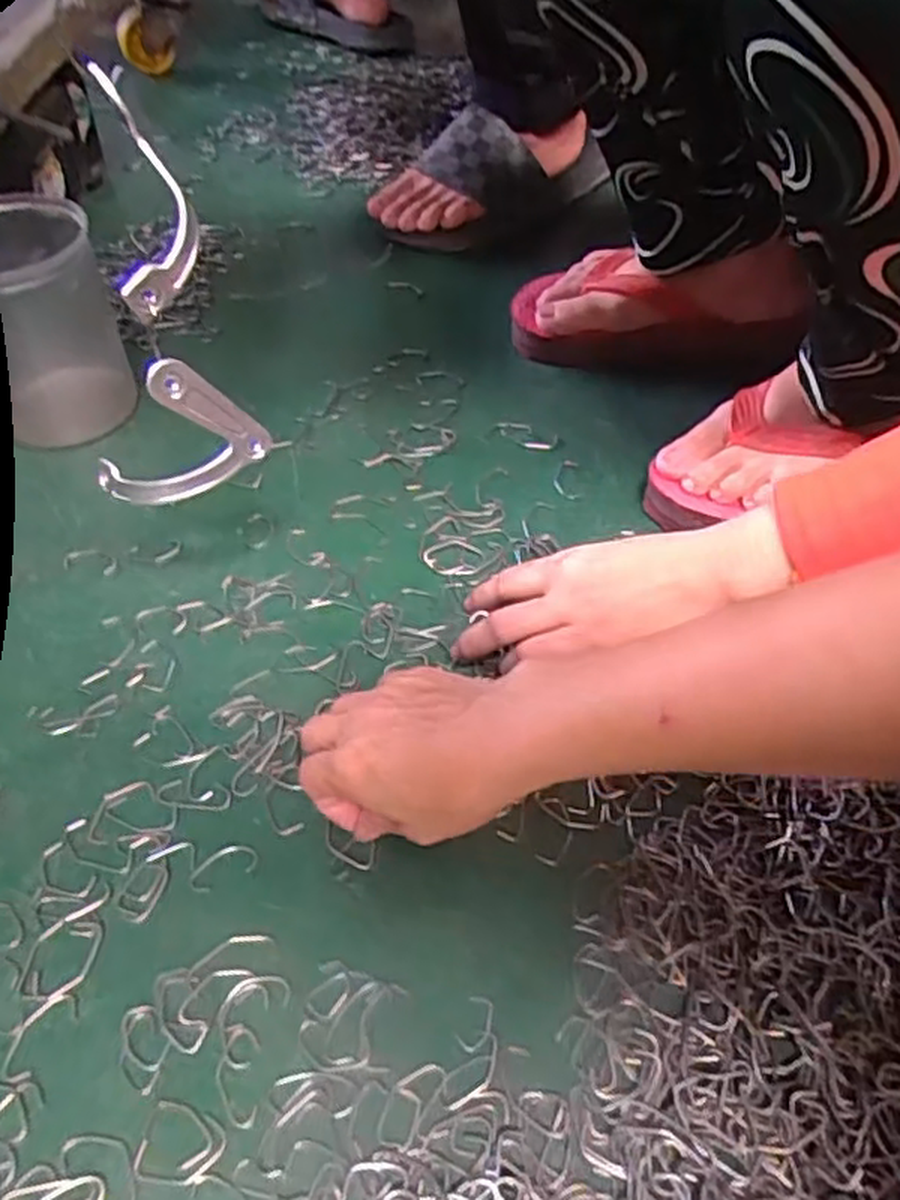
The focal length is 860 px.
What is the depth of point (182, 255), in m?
0.354
